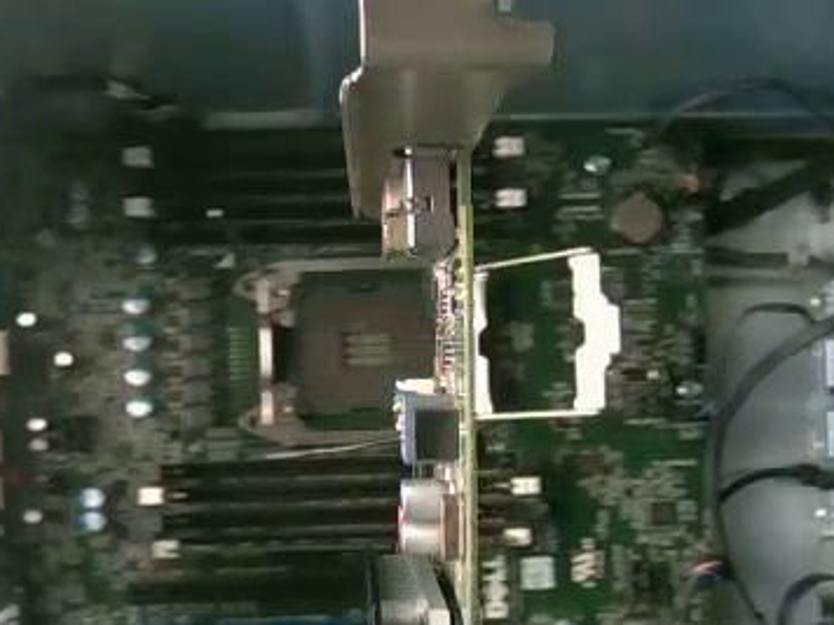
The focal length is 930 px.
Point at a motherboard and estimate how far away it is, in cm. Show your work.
Position in the image: (221, 335)
Edges: (4, 466), (700, 453)
Size in pixels = sqrt((700 - 4)^2 + (466 - 453)^2) = 696 px
Physical size: about 28.5 cm
Distance = focal length * physical size / size in pixels = 930 * 28.5 / 696 = 38.1 cm
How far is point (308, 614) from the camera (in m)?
0.379
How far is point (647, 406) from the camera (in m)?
0.383
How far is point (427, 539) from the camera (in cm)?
15.9
